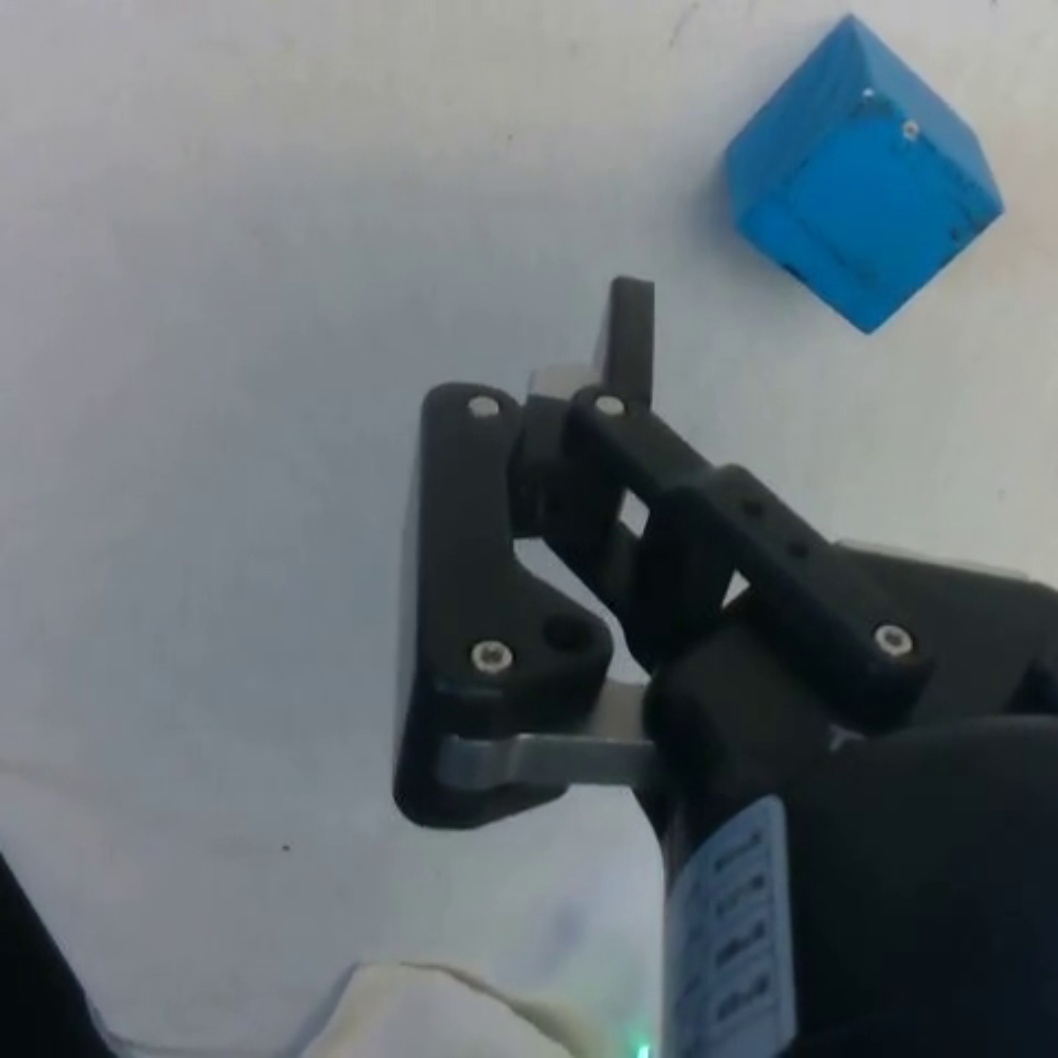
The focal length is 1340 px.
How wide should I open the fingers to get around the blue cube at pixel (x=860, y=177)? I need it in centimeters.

6.5

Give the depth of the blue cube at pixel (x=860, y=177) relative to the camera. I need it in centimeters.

32.6

